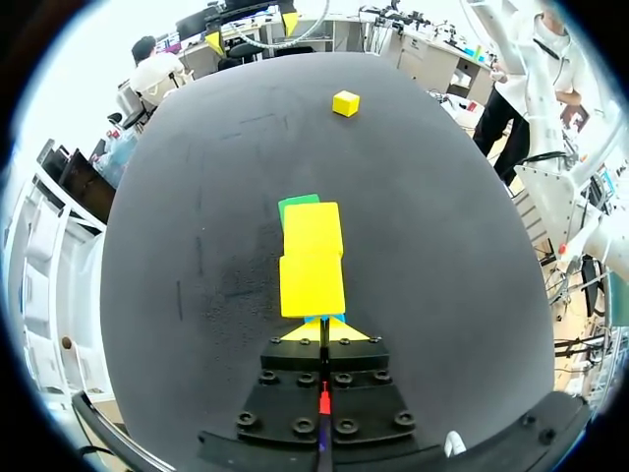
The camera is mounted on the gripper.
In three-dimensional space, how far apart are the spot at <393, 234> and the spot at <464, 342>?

~5.7in

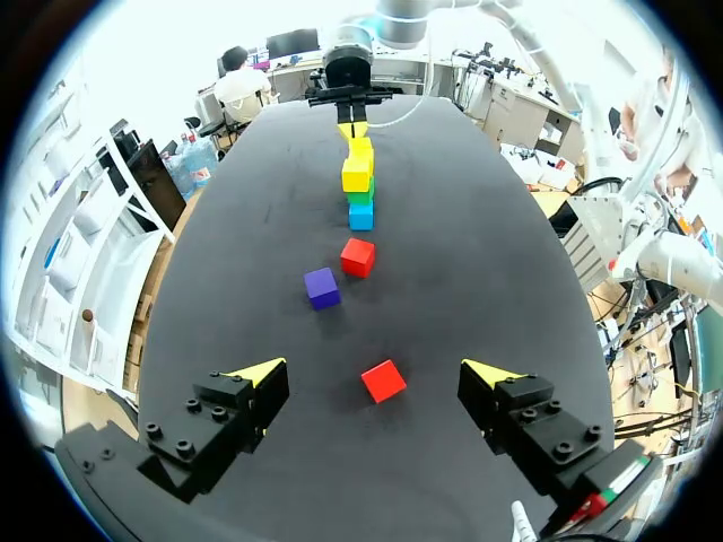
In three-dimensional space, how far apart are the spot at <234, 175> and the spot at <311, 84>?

~104.4in

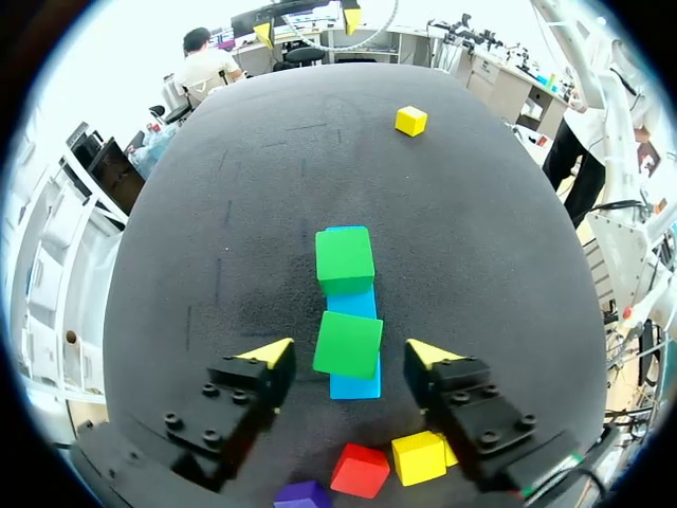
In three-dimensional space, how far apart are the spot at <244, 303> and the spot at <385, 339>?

~4.6in

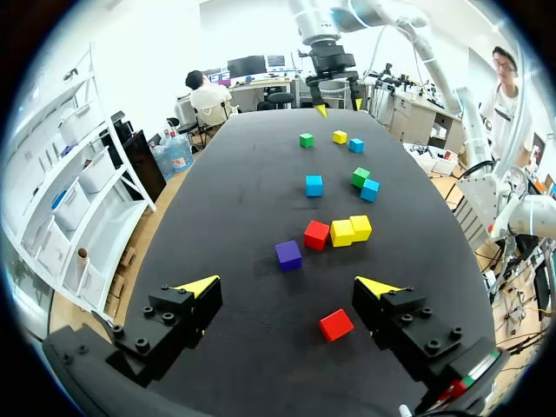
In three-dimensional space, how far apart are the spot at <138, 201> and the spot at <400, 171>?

~78.6in

